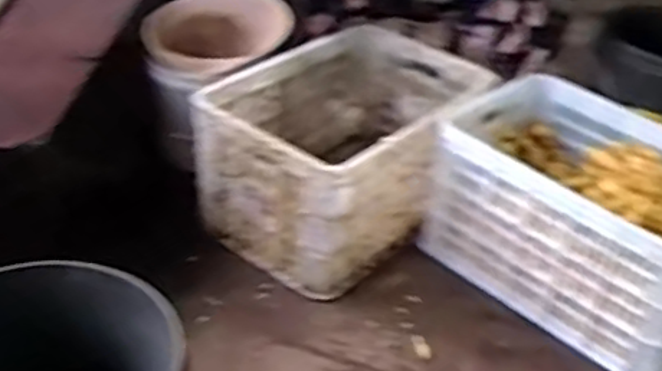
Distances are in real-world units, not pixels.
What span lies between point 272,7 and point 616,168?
79.1 cm

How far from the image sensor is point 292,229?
1.53 meters

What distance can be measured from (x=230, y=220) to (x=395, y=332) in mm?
376

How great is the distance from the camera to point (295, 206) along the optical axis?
144.2 cm

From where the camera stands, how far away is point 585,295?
1440mm

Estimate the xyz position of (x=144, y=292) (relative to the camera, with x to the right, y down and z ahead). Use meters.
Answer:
(-0.225, 0.130, 1.035)

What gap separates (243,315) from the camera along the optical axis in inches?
58.93

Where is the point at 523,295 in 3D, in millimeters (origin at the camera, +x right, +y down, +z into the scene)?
(351, 201, 1553)

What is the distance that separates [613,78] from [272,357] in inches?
34.05

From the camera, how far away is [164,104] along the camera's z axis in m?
1.78

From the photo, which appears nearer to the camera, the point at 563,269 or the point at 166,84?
the point at 563,269

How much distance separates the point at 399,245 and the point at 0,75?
2.671 ft

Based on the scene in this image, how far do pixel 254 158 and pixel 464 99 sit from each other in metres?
0.41

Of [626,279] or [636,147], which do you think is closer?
[626,279]

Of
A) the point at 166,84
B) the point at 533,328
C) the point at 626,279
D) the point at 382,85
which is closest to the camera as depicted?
the point at 626,279

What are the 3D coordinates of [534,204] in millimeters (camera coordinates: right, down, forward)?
(350, 33, 1459)

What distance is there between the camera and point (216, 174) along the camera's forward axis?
161.0 centimetres

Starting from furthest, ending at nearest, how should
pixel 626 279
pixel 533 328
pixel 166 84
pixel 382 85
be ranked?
pixel 382 85 > pixel 166 84 > pixel 533 328 > pixel 626 279

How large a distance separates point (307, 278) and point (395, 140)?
30.5cm

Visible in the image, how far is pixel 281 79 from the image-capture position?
5.717 feet

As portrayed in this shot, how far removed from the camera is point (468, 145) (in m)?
1.53

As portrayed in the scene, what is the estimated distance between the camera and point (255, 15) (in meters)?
1.83

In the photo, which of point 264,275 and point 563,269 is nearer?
point 563,269
